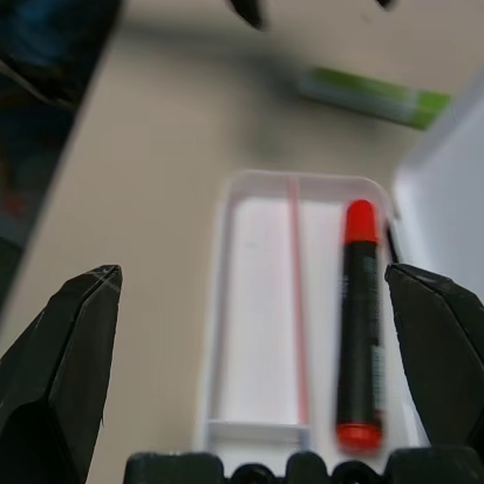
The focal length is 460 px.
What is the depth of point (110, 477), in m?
0.166
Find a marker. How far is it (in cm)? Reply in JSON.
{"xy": [359, 422], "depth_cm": 15.8}
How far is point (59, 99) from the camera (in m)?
1.123
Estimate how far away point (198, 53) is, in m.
0.349
